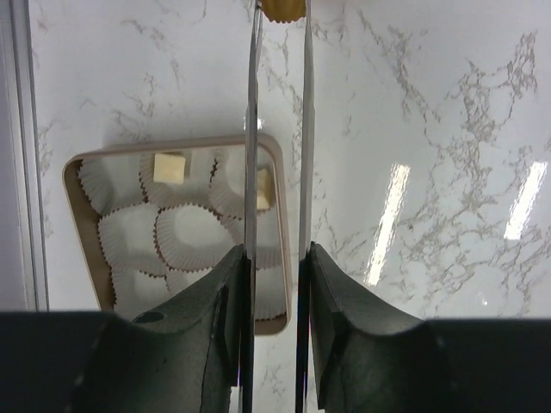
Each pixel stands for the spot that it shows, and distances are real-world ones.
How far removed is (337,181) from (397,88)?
0.10m

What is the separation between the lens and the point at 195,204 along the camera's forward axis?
1.030 ft

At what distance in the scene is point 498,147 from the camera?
306 millimetres

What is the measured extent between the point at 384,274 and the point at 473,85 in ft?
0.65

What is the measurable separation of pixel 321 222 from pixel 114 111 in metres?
0.23

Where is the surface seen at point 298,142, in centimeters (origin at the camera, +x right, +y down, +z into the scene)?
(1.7, -6.2, 31.8)

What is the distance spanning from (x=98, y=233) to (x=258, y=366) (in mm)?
238

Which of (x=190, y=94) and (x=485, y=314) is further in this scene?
(x=485, y=314)

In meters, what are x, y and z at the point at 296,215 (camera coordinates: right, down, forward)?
(0.016, 0.008, 0.342)

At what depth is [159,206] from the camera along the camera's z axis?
0.32 m

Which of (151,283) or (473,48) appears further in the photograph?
(151,283)

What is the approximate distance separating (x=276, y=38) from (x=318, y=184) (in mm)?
136

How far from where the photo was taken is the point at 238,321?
0.10 m

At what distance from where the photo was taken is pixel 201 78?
12.03 inches

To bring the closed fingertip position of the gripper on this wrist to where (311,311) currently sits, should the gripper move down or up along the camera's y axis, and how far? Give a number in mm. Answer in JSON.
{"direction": "down", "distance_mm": 18}

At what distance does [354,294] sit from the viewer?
0.09 meters

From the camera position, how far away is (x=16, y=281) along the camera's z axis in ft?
1.43

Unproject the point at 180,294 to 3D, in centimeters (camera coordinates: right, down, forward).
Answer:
(-2.7, 2.3, 8.9)

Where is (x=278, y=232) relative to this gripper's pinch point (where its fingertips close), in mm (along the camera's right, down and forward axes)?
(0, 6, 178)

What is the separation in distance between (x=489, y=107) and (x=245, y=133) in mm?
218

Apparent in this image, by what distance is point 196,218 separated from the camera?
31.8 centimetres

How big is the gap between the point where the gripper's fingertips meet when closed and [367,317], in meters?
0.08

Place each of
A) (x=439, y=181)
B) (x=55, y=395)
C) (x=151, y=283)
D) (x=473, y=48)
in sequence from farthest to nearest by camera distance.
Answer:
(x=151, y=283) → (x=439, y=181) → (x=473, y=48) → (x=55, y=395)

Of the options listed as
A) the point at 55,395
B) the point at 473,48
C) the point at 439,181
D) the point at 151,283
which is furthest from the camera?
the point at 151,283

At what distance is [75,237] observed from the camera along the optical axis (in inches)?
14.43

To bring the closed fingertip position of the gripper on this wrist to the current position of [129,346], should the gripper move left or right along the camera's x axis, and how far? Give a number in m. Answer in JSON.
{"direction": "left", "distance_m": 0.016}
